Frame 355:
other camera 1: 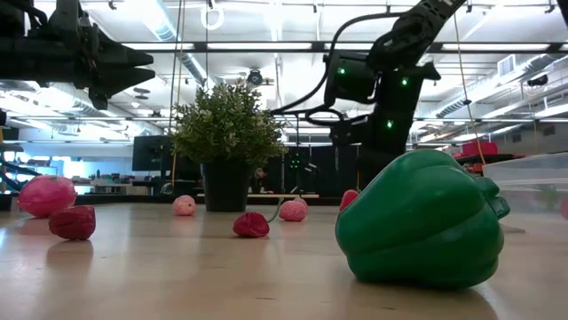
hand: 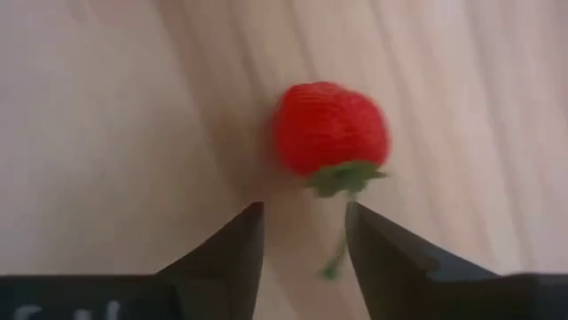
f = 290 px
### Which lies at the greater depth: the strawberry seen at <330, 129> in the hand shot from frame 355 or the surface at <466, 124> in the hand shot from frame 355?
Of the strawberry seen at <330, 129> in the hand shot from frame 355 and the surface at <466, 124> in the hand shot from frame 355, the camera is farther from the surface at <466, 124> in the hand shot from frame 355.

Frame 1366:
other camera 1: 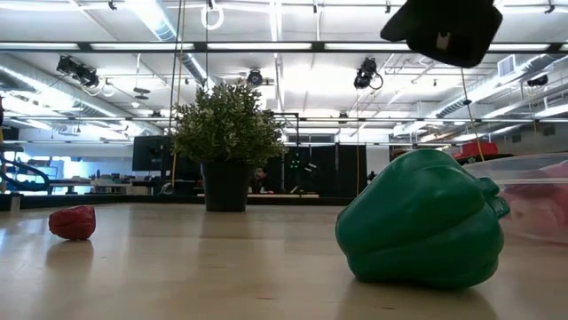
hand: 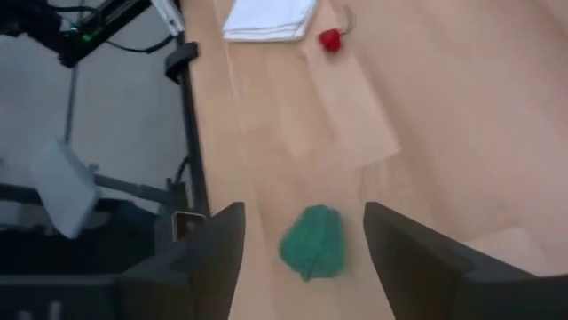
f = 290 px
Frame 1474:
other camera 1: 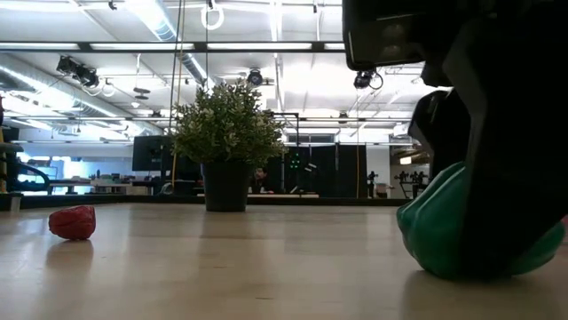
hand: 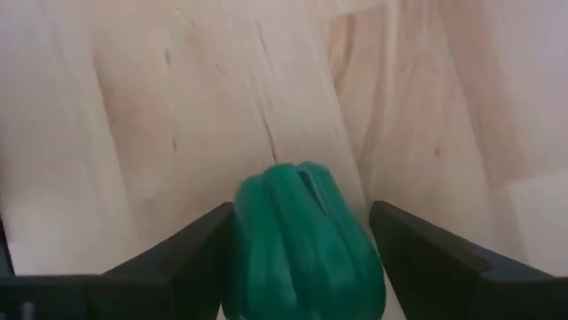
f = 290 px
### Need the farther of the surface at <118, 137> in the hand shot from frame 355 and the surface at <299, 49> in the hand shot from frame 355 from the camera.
Of the two, the surface at <118, 137> in the hand shot from frame 355 and the surface at <299, 49> in the hand shot from frame 355, the farther is the surface at <299, 49> in the hand shot from frame 355.

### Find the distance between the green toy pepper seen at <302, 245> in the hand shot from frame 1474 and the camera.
Measured from the camera, the green toy pepper seen at <302, 245> in the hand shot from frame 1474 is 3.1 inches away.

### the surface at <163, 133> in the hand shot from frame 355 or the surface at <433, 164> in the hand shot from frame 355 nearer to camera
When the surface at <163, 133> in the hand shot from frame 355 and the surface at <433, 164> in the hand shot from frame 355 are compared by distance to the camera, the closer is the surface at <163, 133> in the hand shot from frame 355.

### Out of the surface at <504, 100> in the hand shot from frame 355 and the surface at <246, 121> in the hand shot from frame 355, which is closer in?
Of the two, the surface at <504, 100> in the hand shot from frame 355 and the surface at <246, 121> in the hand shot from frame 355, the one nearest the camera is the surface at <246, 121> in the hand shot from frame 355.

